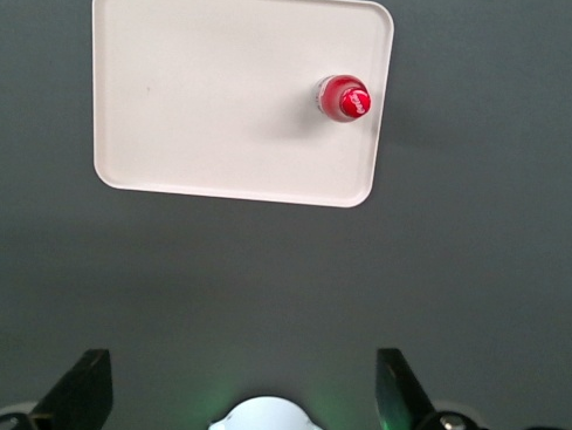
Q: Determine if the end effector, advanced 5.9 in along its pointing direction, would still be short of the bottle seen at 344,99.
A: yes
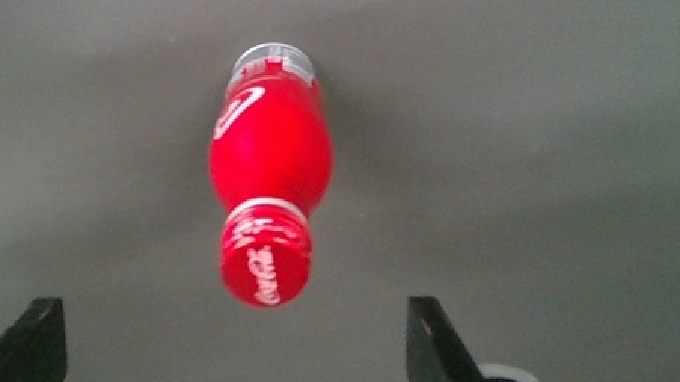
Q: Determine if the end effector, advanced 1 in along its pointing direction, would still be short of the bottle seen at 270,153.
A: yes
